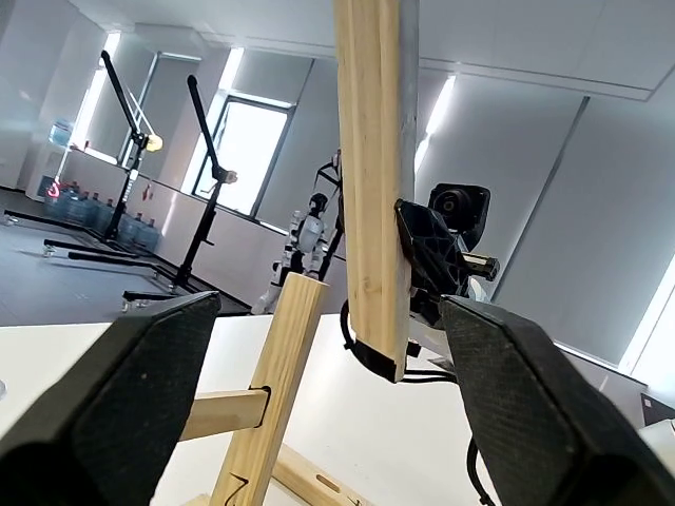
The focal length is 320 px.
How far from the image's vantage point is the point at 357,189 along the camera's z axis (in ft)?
0.531

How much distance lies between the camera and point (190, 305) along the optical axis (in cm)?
8.1

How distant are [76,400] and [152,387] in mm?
17

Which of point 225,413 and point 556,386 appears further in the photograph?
point 225,413

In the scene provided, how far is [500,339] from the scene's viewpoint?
0.067 m

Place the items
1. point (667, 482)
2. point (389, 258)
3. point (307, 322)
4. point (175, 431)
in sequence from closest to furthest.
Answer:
1. point (667, 482)
2. point (175, 431)
3. point (389, 258)
4. point (307, 322)

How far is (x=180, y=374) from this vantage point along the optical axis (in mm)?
77

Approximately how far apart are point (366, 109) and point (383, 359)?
13.0cm

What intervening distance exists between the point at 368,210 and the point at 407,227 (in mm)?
21

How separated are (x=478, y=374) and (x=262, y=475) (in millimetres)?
186

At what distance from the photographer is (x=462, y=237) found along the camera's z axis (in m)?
0.248

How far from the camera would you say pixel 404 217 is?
0.159 metres

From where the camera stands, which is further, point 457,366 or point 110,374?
point 457,366

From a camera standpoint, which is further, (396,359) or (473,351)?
(396,359)

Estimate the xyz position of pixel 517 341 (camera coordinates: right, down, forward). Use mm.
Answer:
(36, 13, 65)

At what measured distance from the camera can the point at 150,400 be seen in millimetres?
65

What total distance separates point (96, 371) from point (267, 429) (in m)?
0.176

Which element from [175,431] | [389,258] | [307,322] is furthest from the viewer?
[307,322]

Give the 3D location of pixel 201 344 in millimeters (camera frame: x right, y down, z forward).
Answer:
(-37, 19, 89)

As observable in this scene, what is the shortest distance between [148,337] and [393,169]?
130 mm

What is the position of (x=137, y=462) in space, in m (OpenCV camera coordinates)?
(-0.038, 0.035, 0.061)

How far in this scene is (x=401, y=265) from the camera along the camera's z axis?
168 mm

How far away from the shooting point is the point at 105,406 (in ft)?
0.173
